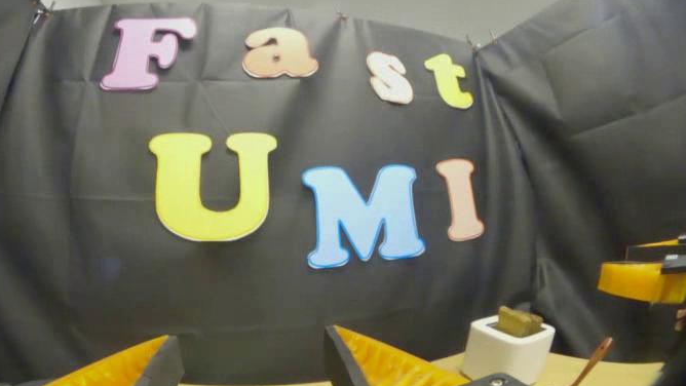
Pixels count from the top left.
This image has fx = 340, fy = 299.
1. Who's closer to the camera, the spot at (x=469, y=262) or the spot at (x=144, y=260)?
spot at (x=144, y=260)
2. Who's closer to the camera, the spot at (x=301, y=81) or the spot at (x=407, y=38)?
spot at (x=301, y=81)
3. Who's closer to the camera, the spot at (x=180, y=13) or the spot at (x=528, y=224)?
spot at (x=180, y=13)
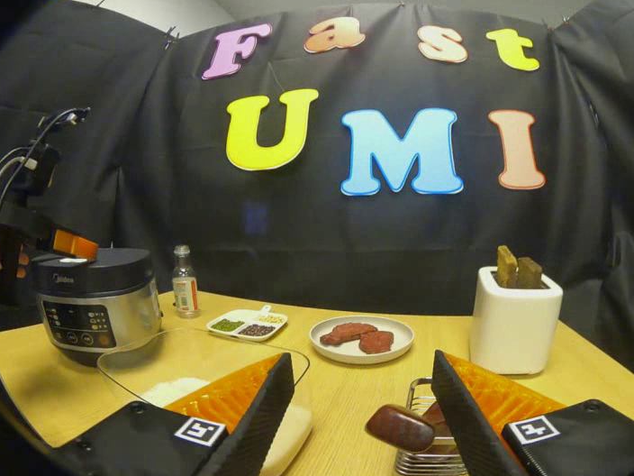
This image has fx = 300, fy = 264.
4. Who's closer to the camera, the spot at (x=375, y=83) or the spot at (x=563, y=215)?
spot at (x=563, y=215)
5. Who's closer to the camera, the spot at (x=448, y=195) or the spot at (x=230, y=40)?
spot at (x=448, y=195)
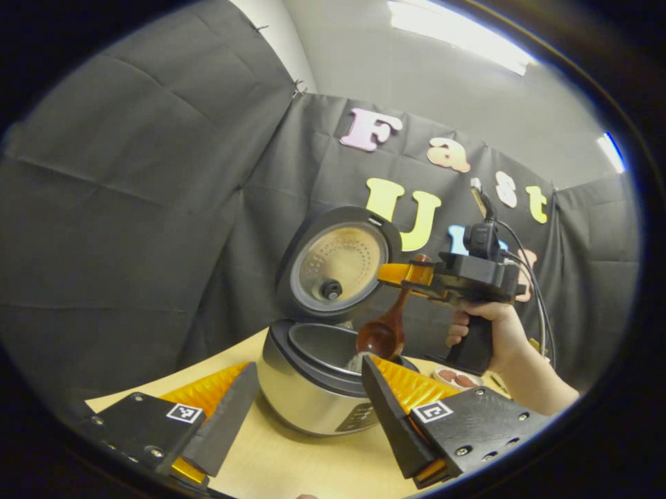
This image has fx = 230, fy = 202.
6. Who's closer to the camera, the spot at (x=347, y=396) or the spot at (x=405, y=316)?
spot at (x=347, y=396)
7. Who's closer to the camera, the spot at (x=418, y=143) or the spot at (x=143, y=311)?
spot at (x=143, y=311)
